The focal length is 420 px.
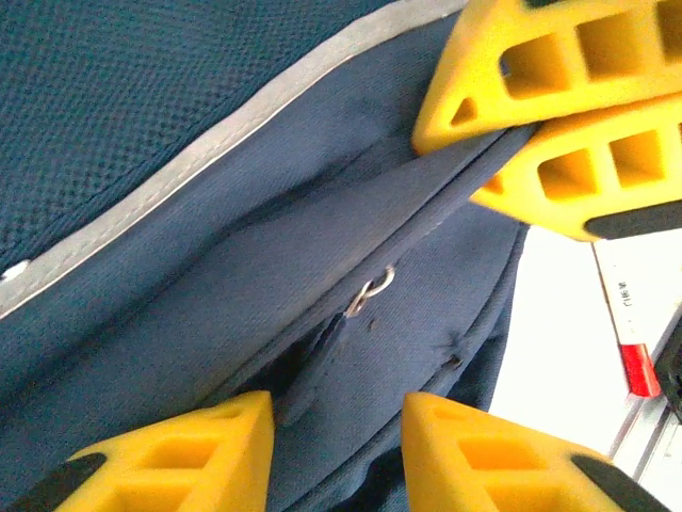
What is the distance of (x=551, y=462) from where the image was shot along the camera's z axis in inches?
2.47

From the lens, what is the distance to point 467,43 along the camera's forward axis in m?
0.080

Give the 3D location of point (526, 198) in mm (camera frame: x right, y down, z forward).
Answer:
(41, -13, 88)

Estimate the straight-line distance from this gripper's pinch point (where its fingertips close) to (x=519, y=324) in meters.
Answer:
0.209

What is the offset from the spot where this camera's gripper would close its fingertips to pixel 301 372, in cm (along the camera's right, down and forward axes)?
(-0.9, -0.6, 0.9)

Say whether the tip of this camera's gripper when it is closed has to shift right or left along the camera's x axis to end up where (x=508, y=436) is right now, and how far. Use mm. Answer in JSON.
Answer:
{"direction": "right", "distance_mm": 29}

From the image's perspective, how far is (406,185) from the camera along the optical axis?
91 millimetres

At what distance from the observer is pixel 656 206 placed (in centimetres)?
8.0

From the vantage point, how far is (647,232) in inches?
3.30

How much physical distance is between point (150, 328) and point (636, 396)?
362mm

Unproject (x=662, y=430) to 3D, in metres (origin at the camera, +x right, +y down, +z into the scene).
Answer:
(0.254, 0.132, 0.321)

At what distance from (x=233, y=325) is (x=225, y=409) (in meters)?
0.016

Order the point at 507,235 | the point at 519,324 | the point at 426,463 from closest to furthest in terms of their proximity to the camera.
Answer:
the point at 426,463 < the point at 507,235 < the point at 519,324

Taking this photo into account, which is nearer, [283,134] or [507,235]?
[283,134]

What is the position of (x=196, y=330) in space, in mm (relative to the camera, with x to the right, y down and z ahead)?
(-28, 14, 85)

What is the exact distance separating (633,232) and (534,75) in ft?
0.124

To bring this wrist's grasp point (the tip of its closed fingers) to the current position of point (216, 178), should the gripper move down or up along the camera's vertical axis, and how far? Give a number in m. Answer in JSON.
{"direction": "up", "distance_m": 0.051}

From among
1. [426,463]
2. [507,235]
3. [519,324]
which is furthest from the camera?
[519,324]

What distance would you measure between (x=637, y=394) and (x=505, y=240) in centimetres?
25.2

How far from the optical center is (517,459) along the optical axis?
0.069m

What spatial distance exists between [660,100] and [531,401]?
22.9 centimetres

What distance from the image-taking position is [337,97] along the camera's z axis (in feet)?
0.328

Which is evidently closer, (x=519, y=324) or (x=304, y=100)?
(x=304, y=100)

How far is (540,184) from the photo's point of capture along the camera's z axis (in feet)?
0.281

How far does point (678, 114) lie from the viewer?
71 millimetres

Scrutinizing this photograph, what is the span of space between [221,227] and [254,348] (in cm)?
2.7

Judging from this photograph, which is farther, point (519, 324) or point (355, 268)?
point (519, 324)
